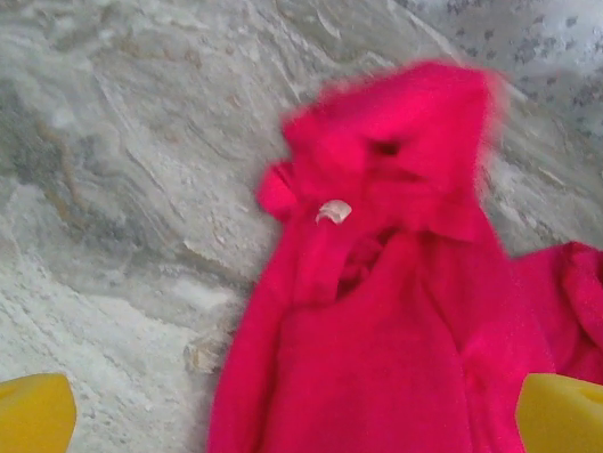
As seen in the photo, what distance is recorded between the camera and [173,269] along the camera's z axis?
0.27m

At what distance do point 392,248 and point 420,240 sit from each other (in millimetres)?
27

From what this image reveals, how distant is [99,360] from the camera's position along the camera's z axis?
229 millimetres

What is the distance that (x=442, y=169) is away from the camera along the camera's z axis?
0.32m

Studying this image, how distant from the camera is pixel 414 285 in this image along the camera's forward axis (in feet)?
1.07

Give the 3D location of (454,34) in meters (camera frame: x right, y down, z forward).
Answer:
(0.185, -0.232, 0.546)

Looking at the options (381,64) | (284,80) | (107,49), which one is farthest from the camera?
(381,64)

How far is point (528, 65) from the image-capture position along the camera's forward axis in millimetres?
579

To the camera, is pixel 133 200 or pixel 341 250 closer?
pixel 133 200

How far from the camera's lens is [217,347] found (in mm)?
263

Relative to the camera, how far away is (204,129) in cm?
31.3

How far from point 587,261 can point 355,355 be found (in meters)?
0.29

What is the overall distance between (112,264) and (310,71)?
0.783 feet

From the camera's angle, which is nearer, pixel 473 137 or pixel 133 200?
pixel 133 200

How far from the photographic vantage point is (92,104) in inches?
10.93

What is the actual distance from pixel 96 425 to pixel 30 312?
0.217 feet

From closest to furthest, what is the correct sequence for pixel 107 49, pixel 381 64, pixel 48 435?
pixel 48 435 → pixel 107 49 → pixel 381 64

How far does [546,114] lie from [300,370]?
0.51 m

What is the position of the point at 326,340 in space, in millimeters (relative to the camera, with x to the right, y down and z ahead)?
(16, 72, 282)

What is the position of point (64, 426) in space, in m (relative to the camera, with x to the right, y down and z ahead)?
(-0.049, 0.041, 0.089)

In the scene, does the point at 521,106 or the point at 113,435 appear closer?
the point at 113,435

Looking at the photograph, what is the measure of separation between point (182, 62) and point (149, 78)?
0.03m

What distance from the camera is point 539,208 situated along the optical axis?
0.50m
